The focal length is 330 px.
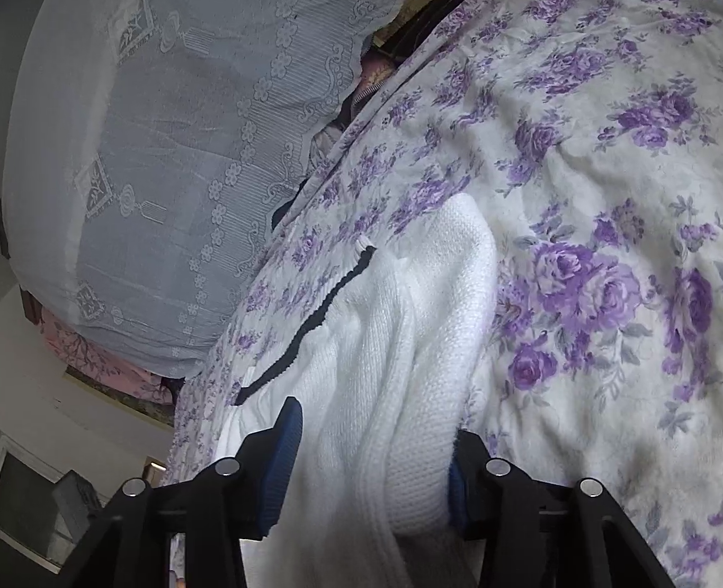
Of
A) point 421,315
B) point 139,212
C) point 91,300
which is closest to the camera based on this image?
point 421,315

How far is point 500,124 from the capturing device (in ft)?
0.592

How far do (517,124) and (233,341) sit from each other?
59.7 cm

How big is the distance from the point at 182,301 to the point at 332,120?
2.233 feet

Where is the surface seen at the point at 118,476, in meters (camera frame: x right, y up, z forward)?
(-1.355, -0.962, 1.205)

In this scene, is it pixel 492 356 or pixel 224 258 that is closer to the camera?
pixel 492 356

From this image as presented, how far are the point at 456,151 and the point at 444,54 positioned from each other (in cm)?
20.4

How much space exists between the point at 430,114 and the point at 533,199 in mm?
230

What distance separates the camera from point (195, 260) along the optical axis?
2.623 feet

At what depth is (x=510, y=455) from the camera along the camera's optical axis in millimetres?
86

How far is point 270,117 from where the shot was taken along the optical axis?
0.565 m

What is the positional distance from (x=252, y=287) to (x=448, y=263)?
56.8 cm

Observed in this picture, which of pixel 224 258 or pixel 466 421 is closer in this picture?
pixel 466 421

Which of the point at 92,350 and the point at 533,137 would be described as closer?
the point at 533,137

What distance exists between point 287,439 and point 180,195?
77.9 centimetres

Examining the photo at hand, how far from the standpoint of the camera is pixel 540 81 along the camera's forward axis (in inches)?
6.16

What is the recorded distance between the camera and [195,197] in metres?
0.691

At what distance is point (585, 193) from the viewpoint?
102mm

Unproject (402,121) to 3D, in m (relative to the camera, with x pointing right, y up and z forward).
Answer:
(0.048, 0.205, 0.346)

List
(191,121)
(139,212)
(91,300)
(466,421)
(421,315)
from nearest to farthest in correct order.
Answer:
1. (466,421)
2. (421,315)
3. (191,121)
4. (139,212)
5. (91,300)

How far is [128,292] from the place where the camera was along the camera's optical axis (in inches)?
33.17

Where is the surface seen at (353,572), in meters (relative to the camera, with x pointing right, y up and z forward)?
(-0.003, -0.098, 0.084)

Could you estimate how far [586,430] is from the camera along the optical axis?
6.8cm
